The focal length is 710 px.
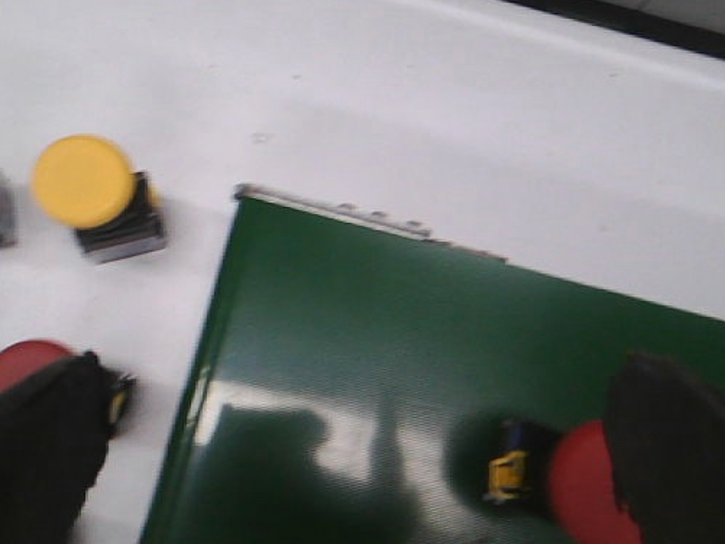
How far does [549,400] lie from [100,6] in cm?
29.4

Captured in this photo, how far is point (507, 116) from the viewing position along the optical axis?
1.224 feet

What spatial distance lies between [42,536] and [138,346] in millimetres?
250

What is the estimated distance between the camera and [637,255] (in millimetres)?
360

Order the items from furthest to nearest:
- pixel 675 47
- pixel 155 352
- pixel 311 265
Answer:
pixel 675 47 → pixel 155 352 → pixel 311 265

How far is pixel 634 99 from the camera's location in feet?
1.256

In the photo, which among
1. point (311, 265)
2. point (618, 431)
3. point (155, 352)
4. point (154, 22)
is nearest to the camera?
point (618, 431)

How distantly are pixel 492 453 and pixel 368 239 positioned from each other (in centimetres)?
9.4

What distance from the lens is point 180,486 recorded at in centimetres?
25.7

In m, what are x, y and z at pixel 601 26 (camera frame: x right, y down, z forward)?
(0.134, -0.138, 0.395)

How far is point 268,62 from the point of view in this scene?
0.367 meters

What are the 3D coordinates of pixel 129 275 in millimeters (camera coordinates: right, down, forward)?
(-109, 2, 334)

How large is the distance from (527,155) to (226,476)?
8.64 inches

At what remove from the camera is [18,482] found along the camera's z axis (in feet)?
0.259

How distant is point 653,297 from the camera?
35.6 cm

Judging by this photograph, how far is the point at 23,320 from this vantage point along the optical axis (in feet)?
1.066

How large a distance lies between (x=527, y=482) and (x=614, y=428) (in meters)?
0.168

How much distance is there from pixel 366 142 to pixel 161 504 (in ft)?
0.644

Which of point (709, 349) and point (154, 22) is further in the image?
point (154, 22)

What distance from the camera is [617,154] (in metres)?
0.374

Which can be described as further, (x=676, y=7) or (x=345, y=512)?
(x=676, y=7)

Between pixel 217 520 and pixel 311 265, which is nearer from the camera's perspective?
pixel 217 520

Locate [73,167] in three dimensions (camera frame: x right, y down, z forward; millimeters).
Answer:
(-110, -40, 269)
